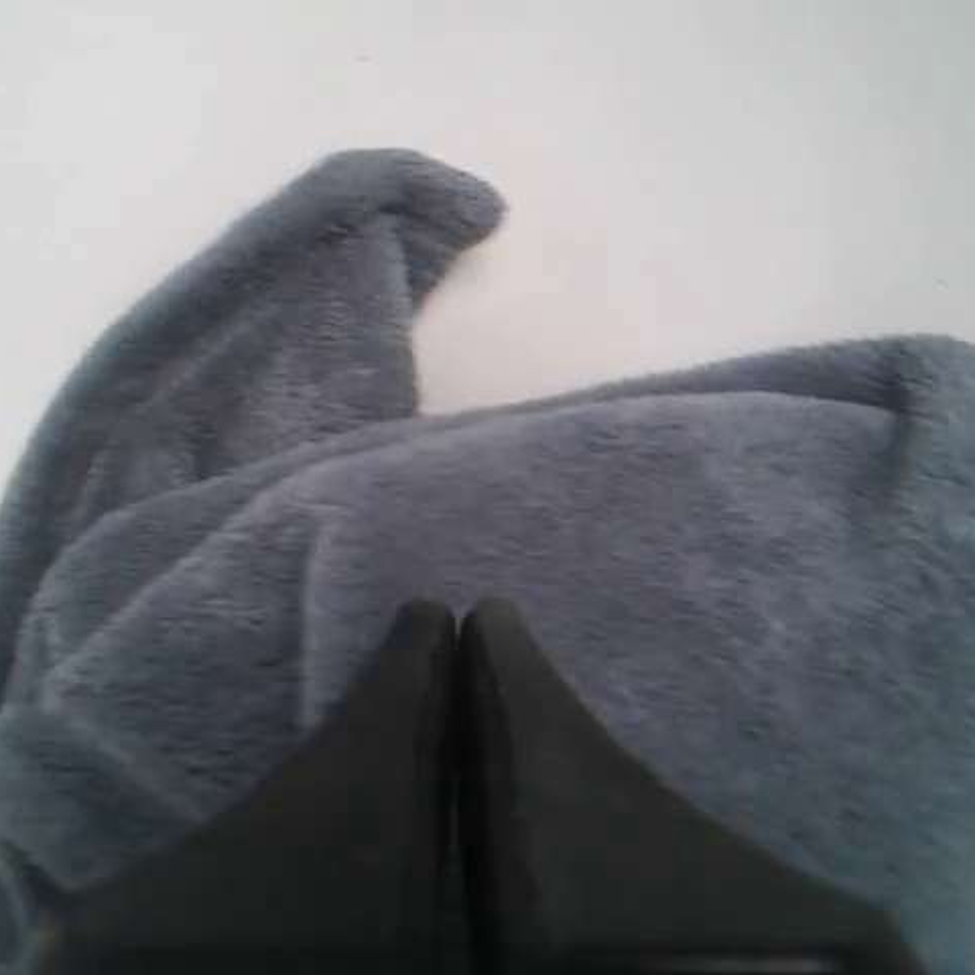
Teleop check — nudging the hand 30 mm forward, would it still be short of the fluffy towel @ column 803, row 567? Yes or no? yes
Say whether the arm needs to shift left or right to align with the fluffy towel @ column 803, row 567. right
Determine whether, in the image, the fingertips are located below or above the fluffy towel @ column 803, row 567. below
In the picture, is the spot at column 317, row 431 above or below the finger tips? above
